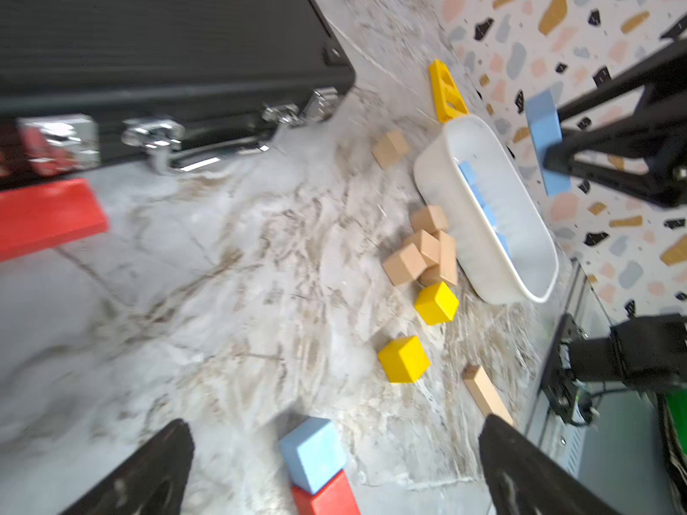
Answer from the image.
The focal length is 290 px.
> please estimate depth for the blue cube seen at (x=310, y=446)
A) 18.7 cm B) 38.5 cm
A
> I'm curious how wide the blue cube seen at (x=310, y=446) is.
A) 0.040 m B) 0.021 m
A
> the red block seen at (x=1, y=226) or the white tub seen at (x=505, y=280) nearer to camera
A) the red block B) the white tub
A
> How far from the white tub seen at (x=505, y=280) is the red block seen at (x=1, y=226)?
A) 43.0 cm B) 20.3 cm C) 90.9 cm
A
